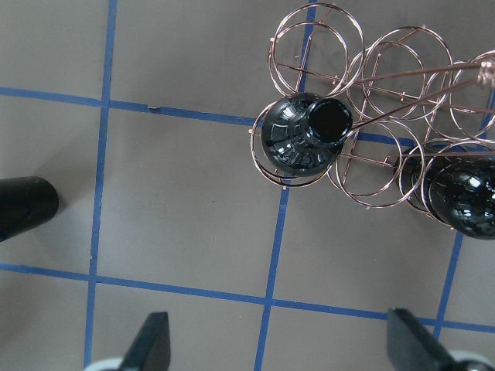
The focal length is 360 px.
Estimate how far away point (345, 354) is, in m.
0.50
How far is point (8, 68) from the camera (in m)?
0.45
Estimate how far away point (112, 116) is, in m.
0.46
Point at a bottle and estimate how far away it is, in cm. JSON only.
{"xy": [306, 127], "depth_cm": 20.8}
